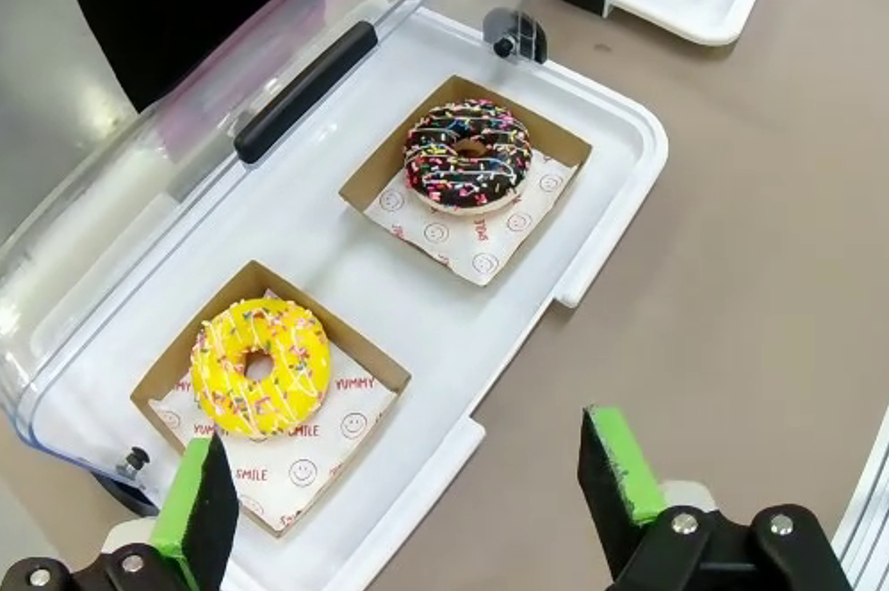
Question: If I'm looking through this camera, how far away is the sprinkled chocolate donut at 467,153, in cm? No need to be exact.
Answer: roughly 46 cm

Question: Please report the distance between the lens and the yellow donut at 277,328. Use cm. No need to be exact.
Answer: roughly 41 cm

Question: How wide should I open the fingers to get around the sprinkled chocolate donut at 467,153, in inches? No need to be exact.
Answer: roughly 4 in

